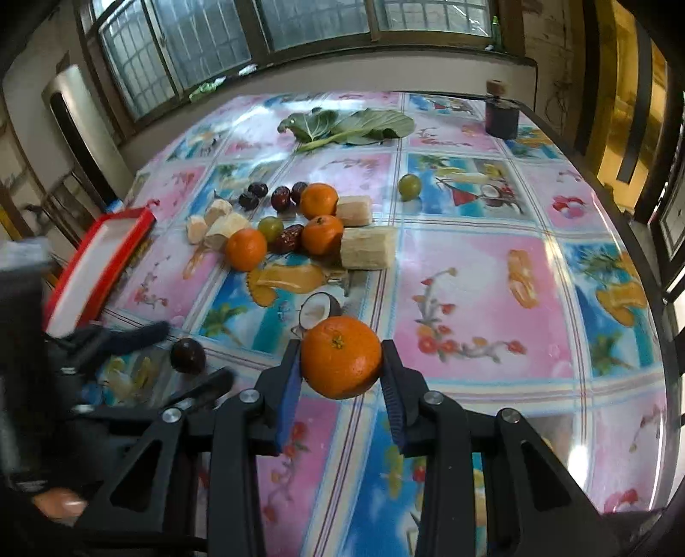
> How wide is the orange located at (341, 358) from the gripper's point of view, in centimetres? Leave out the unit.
3.4
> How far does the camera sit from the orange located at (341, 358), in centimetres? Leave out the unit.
10.1
